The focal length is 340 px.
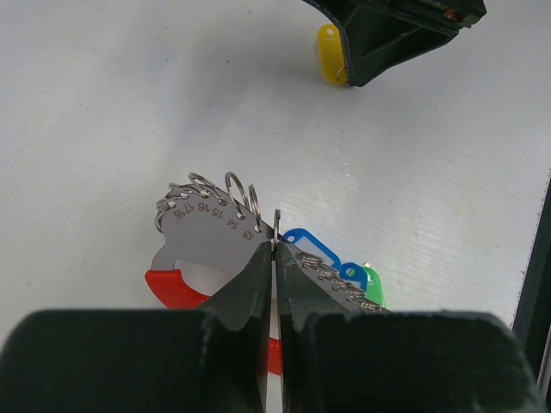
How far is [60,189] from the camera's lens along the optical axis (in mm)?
231

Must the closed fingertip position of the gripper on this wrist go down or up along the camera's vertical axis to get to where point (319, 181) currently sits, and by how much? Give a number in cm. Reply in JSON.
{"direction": "up", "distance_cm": 3.8}

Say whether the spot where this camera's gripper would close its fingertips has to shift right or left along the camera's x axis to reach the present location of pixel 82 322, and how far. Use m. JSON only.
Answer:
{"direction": "left", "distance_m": 0.018}

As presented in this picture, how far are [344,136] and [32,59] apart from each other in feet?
0.792

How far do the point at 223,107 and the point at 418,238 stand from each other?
0.167 metres

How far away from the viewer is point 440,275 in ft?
0.738

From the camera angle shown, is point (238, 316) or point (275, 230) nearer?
point (238, 316)

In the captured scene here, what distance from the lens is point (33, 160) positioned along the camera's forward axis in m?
0.235

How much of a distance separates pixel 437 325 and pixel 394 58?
216 mm

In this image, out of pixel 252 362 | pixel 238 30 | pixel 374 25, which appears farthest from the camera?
pixel 238 30

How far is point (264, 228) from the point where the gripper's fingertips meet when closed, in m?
0.013

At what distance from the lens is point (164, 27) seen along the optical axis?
26.0 cm

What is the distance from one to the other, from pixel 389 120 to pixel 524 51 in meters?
0.128

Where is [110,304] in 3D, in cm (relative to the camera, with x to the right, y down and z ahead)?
(-10.7, 5.9, 21.5)

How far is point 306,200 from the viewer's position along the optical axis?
0.233m

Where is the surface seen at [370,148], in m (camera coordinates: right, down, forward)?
(0.067, -0.046, 0.243)

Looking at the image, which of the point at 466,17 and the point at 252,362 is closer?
the point at 252,362

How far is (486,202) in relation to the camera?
0.237m

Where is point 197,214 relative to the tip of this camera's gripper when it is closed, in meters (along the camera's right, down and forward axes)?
(-0.036, -0.016, 0.011)

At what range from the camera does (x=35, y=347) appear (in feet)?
0.104

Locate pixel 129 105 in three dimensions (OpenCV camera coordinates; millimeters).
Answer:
(-108, -78, 245)

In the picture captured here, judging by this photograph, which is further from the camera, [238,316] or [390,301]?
[390,301]

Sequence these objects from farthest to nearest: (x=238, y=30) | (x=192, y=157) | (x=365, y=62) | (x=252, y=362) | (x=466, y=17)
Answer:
(x=238, y=30) → (x=192, y=157) → (x=365, y=62) → (x=466, y=17) → (x=252, y=362)

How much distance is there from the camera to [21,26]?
0.258 meters

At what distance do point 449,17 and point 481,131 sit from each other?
0.385 ft

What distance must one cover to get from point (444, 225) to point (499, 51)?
15.2cm

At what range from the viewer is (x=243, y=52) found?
0.845ft
